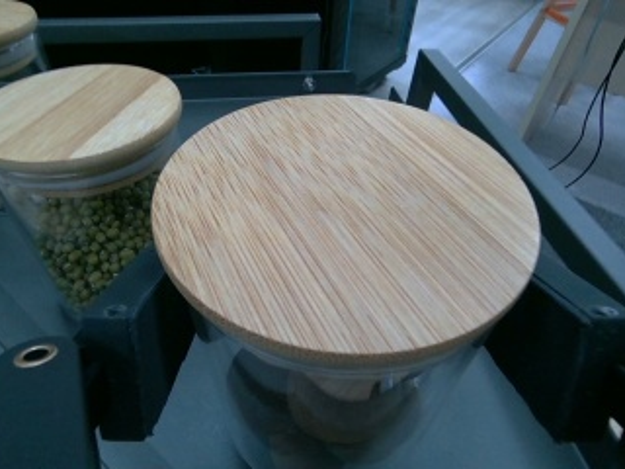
- estimated depth of the spot at (47, 83): 156 millimetres.
- the spot at (81, 81) camera depth: 158 millimetres.
- distance camera to the spot at (14, 231): 216 millimetres.
